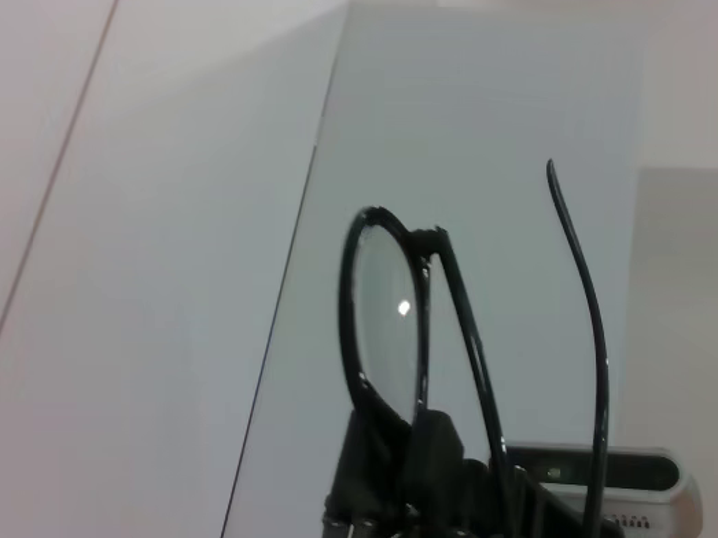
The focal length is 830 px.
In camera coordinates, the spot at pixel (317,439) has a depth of 869 mm.
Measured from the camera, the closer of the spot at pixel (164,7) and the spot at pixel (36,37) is the spot at pixel (36,37).
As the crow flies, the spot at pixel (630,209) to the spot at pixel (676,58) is 1326 mm.
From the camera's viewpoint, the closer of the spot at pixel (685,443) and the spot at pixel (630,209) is the spot at pixel (630,209).
